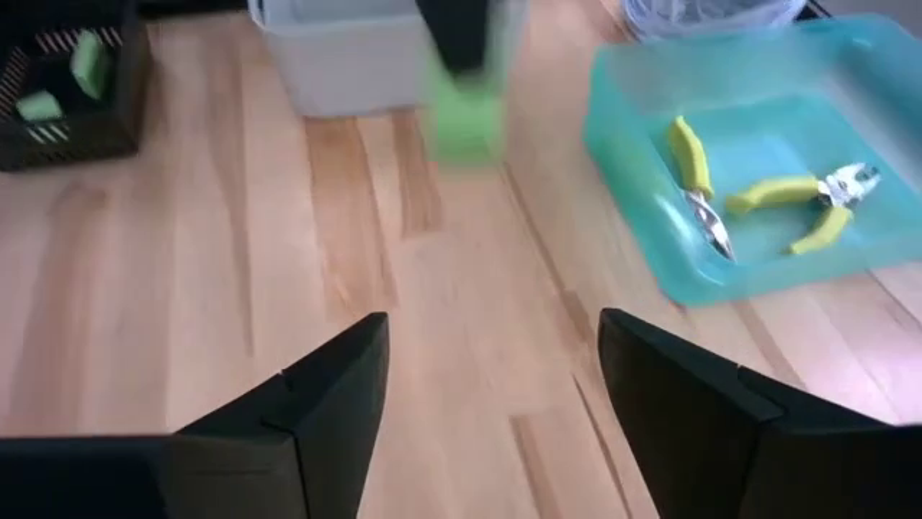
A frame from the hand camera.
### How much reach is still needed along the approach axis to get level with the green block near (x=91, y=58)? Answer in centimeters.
29.2 centimetres.

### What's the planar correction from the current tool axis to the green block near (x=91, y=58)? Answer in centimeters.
Left by 29.3 centimetres / up by 7.3 centimetres.

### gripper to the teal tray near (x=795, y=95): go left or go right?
Right.

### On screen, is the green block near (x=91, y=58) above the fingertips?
Yes.

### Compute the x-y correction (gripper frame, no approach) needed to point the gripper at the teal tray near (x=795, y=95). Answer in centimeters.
Right by 28.6 centimetres / up by 4.4 centimetres.

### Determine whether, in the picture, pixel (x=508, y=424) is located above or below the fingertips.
Below.

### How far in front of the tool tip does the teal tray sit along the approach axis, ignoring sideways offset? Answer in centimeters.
33.7 centimetres.

